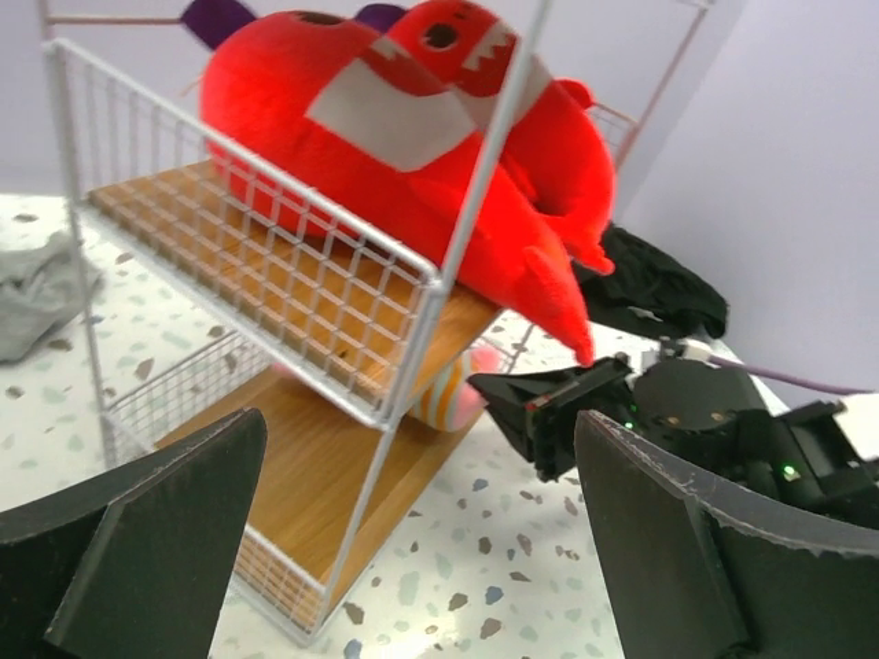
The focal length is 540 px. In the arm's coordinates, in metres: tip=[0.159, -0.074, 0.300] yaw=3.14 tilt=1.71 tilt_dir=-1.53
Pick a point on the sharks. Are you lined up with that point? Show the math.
Sharks: at (385, 124)
Going straight down, the gripper lands: below the picture
Offset right in the picture ≈ -0.028 m
Offset up in the picture ≈ 0.133 m
Picture right, in the arm's axes = (cos(yaw), sin(yaw)) = (cos(3.14), sin(3.14)) = (-1.000, 0.002)
Picture up, in the arm's axes = (-sin(yaw), cos(yaw)) = (-0.002, -1.000)
Move = offset right × picture right + offset up × picture up = -0.028 × (-1.000, 0.002) + 0.133 × (-0.002, -1.000) = (0.028, -0.133) m
Target = tip + move = (0.159, -0.074) + (0.028, -0.133) = (0.187, -0.207) m
Distance to move = √(0.028² + (-0.133)²) = 0.136 m
Lined up (within 0.02 m)? 0.136 ≥ 0.02, so no
